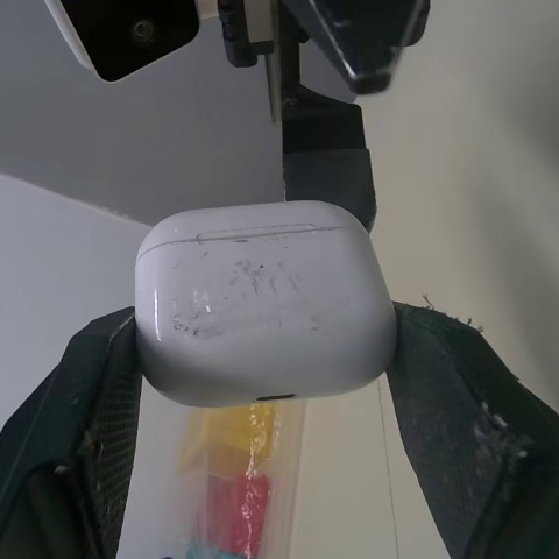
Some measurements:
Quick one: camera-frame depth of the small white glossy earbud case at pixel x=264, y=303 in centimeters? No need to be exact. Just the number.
9

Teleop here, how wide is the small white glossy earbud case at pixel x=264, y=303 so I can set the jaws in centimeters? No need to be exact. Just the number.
5

